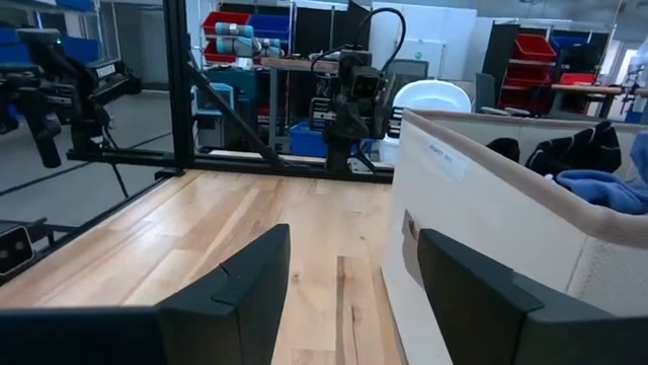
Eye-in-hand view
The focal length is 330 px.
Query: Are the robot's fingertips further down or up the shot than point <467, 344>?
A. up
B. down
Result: A
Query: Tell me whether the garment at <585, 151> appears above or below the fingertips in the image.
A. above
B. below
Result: A
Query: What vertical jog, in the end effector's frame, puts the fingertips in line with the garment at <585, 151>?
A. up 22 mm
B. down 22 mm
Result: B
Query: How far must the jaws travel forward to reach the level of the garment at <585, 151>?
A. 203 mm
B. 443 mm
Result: A
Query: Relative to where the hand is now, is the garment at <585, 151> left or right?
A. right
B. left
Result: A
